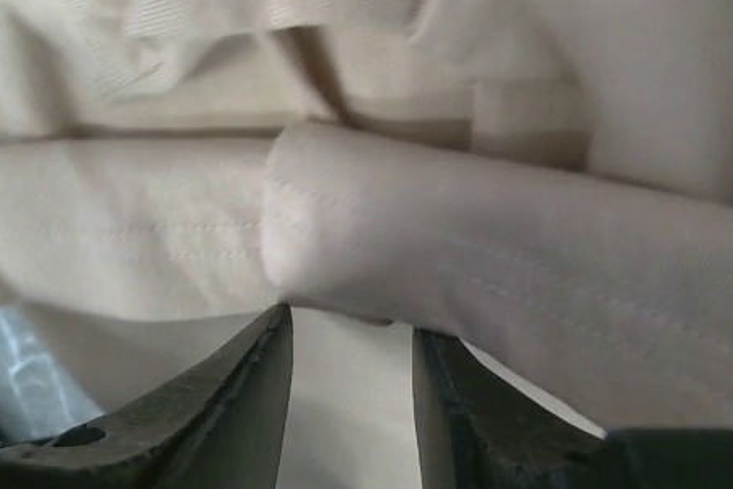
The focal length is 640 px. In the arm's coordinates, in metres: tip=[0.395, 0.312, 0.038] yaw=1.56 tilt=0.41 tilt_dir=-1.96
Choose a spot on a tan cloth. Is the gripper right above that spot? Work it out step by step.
Tan cloth: pixel (650, 20)
Where the gripper would land: (358, 307)
Error right in the image ≈ 0.046 m
Error up in the image ≈ 0.078 m
Image right, in the arm's axes = (cos(yaw), sin(yaw)) = (cos(1.56), sin(1.56)) = (0.011, 1.000)
Image up, in the arm's axes = (-sin(yaw), cos(yaw)) = (-1.000, 0.011)
Move = error right × image right + error up × image up = 0.046 × (0.011, 1.000) + 0.078 × (-1.000, 0.011) = (-0.077, 0.047) m
Goal = tip + move = (0.395, 0.312) + (-0.077, 0.047) = (0.318, 0.359) m
Distance to move = √((-0.077)² + 0.047²) = 0.090 m
Lined up (within 0.02 m)? 0.090 ≥ 0.02, so no
